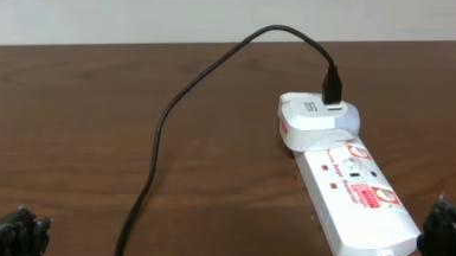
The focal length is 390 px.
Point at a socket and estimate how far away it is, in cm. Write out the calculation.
Position in the image: (355, 202)
Edges: (317, 218), (391, 187)
Apparent size = sqrt((391 - 317)**2 + (218 - 187)**2) = 80 px
Real size ~ 6.2 cm
Distance from the camera = focal length * real size / apparent size = 390 * 6.2 / 80 = 30.2 cm
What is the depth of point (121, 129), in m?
0.413
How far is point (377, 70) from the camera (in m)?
0.549
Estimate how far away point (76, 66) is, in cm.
53.6
